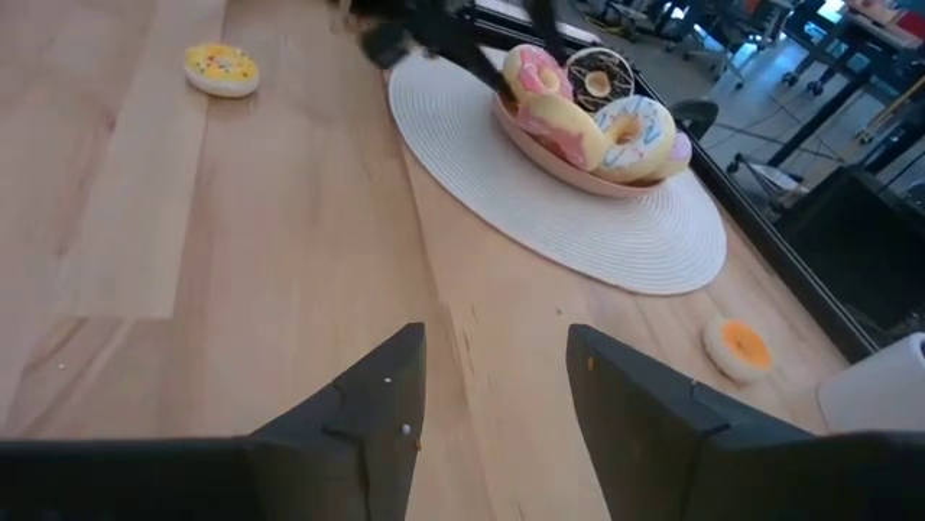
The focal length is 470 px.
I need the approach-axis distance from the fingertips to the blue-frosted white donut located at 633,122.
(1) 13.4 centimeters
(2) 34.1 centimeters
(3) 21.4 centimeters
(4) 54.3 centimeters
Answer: 2
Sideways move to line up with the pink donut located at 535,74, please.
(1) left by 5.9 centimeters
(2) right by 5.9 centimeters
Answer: 2
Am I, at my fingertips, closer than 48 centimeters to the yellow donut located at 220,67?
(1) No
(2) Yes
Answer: 2
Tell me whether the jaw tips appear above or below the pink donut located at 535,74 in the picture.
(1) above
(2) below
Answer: 2
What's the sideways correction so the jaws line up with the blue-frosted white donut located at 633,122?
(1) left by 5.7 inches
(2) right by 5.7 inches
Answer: 2
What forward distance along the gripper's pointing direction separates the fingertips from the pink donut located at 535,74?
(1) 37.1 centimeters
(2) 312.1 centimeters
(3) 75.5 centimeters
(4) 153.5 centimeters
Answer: 1
